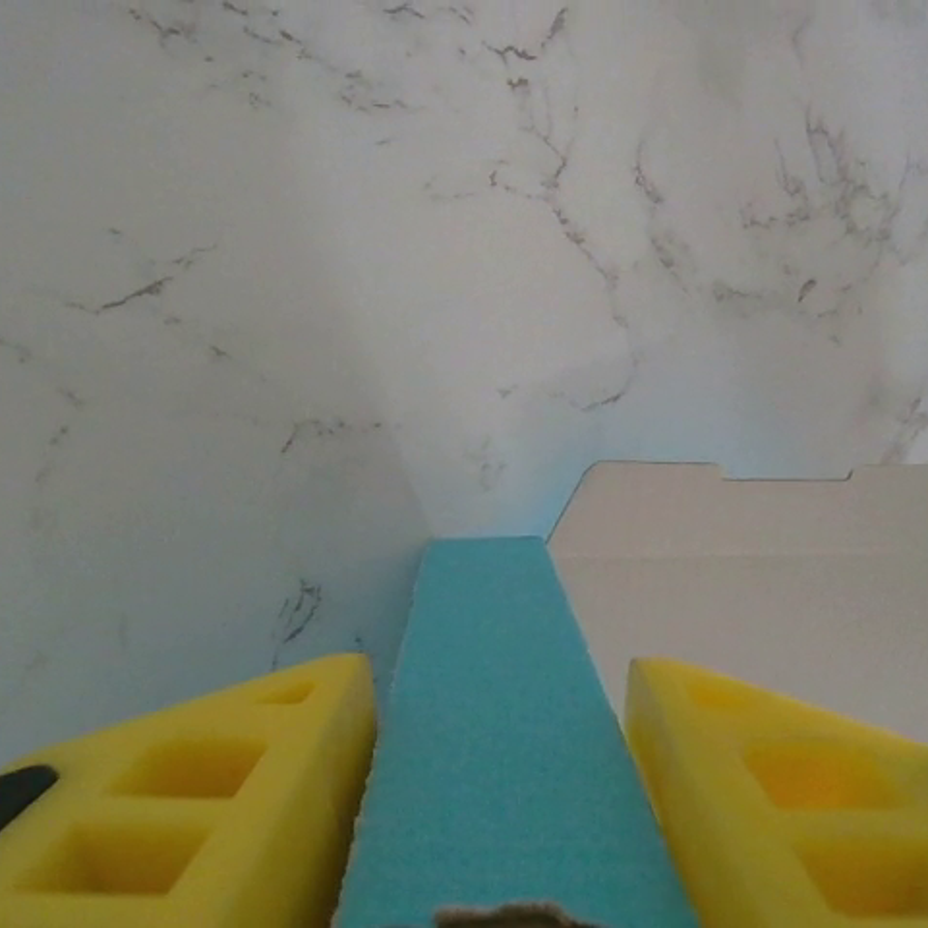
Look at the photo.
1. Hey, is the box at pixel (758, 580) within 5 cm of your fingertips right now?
No
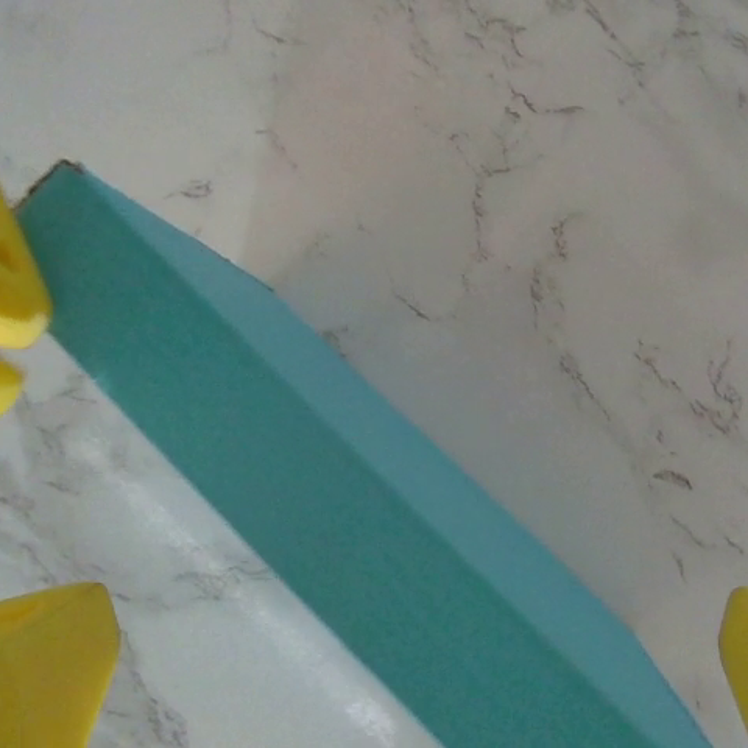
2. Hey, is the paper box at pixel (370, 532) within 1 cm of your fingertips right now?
No
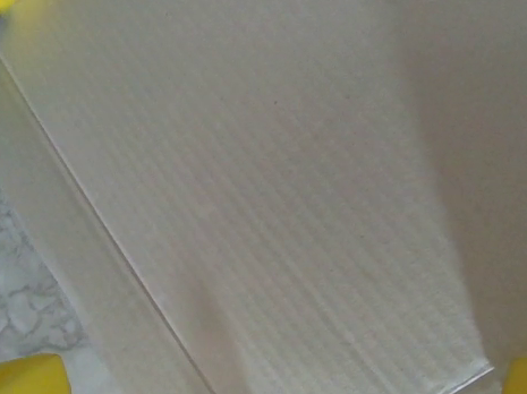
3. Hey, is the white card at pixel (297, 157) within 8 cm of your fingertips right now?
Yes
